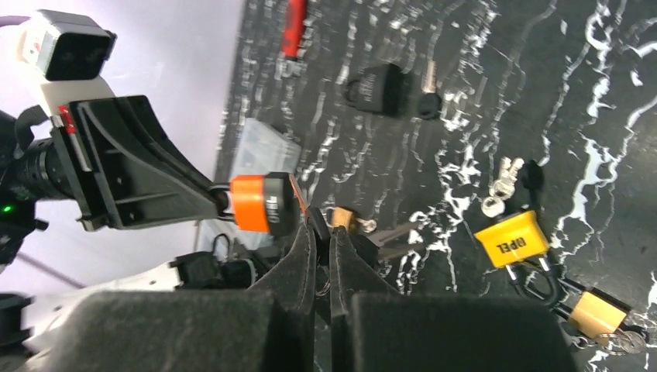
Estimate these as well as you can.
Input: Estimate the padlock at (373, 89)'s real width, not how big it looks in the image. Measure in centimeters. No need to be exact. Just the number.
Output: 5
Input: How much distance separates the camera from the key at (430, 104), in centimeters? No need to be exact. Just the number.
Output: 36
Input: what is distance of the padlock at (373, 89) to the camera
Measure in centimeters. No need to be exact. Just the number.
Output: 39
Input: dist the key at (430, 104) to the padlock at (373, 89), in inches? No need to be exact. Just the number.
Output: 3
